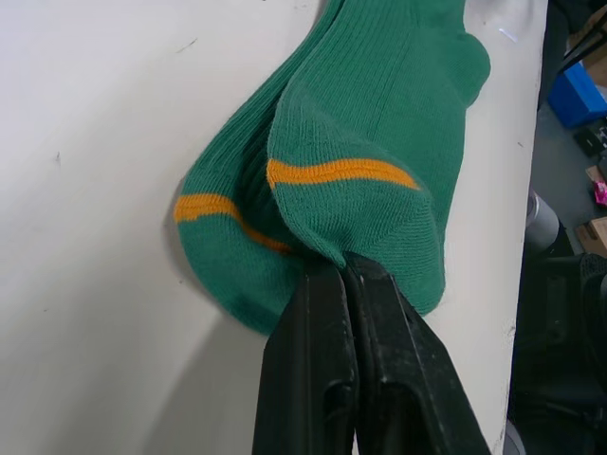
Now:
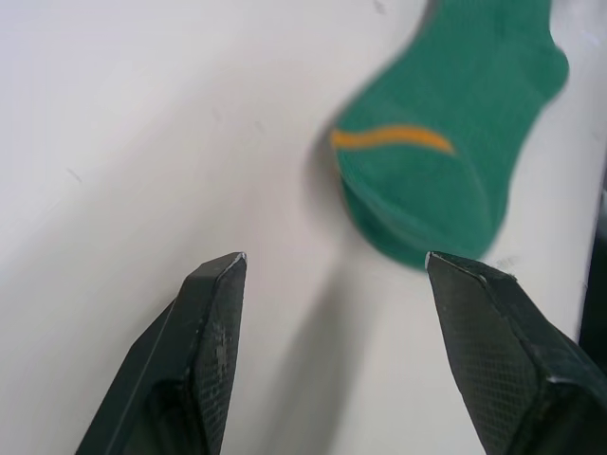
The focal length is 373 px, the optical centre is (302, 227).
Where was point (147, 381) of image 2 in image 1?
on the gripper
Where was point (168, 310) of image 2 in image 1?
on the gripper
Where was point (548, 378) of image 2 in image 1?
on the gripper
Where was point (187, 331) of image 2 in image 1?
on the gripper
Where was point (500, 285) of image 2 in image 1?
on the gripper
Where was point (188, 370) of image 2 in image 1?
on the gripper
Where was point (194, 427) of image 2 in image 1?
on the gripper
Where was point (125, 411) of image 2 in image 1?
on the gripper
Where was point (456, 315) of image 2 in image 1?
on the gripper
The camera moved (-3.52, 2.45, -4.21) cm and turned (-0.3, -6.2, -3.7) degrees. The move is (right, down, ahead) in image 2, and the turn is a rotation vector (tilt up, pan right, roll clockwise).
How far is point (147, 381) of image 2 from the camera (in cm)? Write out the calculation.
Same point in image 1: it moves with the camera, so can't triangulate
Depth by eye ≈ 5.6 cm
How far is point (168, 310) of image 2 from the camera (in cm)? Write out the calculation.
Same point in image 1: it moves with the camera, so can't triangulate
Depth by eye ≈ 6.9 cm
